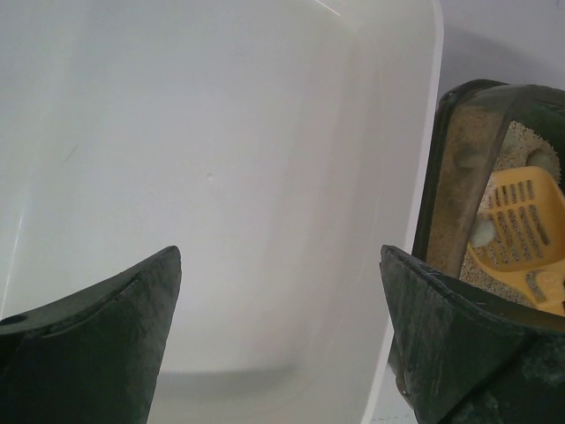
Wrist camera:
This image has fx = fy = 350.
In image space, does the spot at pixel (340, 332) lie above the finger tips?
no

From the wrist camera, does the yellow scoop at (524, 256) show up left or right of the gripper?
right

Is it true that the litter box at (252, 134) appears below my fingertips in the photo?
no

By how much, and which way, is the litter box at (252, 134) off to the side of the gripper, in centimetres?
left: 2.9 centimetres

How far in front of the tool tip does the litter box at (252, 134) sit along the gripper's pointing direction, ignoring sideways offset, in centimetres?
about 19.1 centimetres

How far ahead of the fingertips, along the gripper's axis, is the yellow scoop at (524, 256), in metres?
about 0.104 metres

